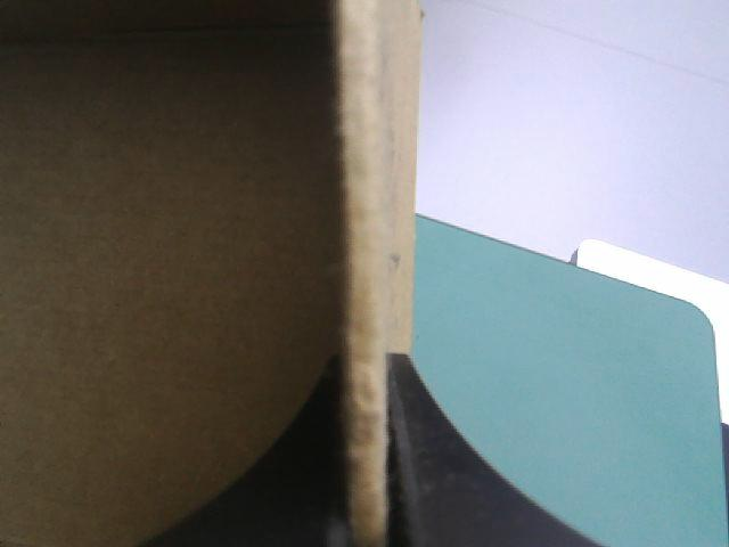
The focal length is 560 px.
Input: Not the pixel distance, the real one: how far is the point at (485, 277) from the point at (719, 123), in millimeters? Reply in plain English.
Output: Close to 2014 mm.
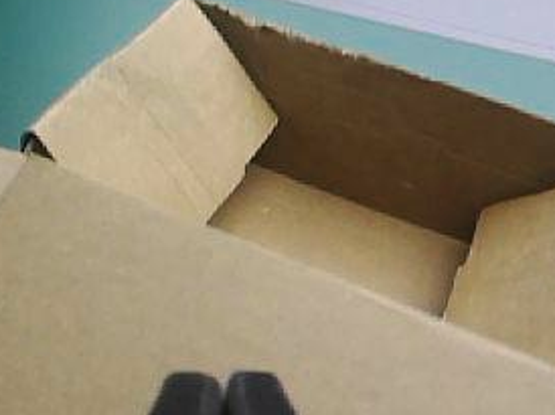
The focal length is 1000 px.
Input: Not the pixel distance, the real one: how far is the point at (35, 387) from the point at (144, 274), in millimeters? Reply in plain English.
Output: Close to 65 mm.
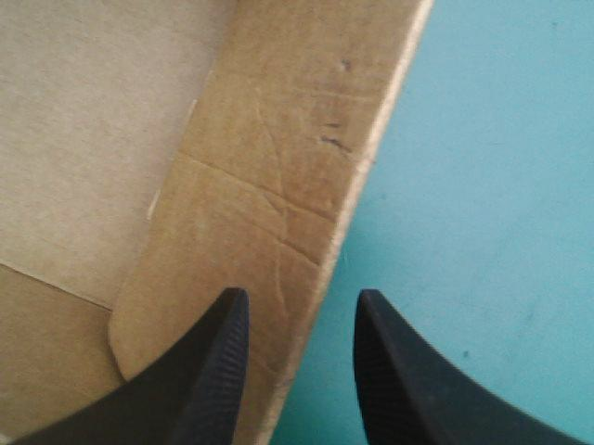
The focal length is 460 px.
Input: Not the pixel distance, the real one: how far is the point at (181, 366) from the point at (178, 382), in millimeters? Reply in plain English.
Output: Close to 5 mm.
